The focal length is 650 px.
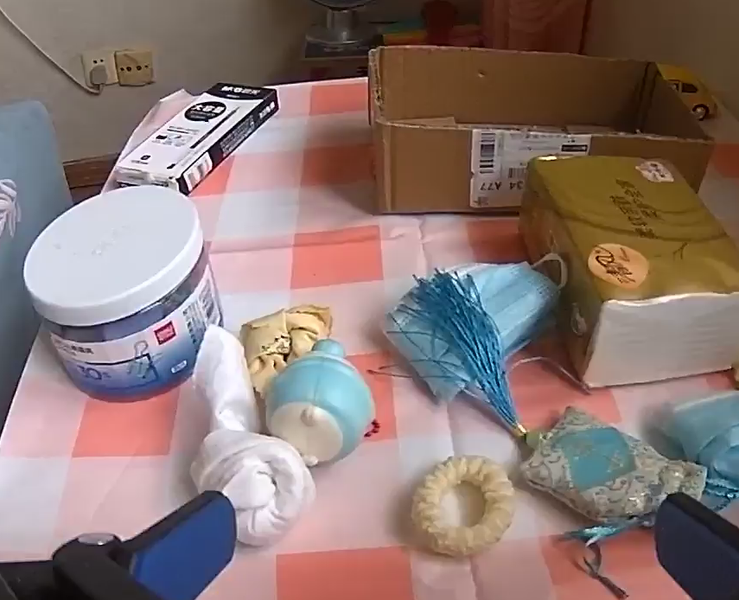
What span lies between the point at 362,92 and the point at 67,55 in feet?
3.515

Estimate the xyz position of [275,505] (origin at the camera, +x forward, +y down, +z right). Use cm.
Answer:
(24.9, 8.2, -3.9)

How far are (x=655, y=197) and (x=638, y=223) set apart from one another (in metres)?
0.033

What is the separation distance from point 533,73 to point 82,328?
379 millimetres

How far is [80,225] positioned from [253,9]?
1120 millimetres

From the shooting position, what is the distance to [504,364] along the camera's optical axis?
0.985ft

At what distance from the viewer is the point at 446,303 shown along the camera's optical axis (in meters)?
0.312

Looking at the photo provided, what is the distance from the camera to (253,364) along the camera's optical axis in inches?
12.34

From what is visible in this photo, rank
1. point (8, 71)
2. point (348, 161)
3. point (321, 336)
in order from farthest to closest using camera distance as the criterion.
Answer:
point (8, 71) > point (348, 161) > point (321, 336)

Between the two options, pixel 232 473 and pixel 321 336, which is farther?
pixel 321 336

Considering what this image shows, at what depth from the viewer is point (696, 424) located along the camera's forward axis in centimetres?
25.9

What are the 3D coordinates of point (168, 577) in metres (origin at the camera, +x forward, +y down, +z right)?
(0.105, 0.049, -0.038)

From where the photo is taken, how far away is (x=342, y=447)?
0.268 m

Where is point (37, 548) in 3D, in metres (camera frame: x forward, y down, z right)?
(0.256, 0.111, -0.158)

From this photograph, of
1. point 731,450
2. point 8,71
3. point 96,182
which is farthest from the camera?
point 96,182

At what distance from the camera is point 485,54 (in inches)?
18.55

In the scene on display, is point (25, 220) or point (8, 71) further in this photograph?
point (8, 71)

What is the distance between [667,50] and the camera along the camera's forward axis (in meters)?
0.685

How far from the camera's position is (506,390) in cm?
29.2

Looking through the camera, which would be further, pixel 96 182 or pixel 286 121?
pixel 96 182

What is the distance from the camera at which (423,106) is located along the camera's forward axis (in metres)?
0.500

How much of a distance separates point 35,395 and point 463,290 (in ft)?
0.794

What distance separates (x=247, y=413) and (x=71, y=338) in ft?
0.328
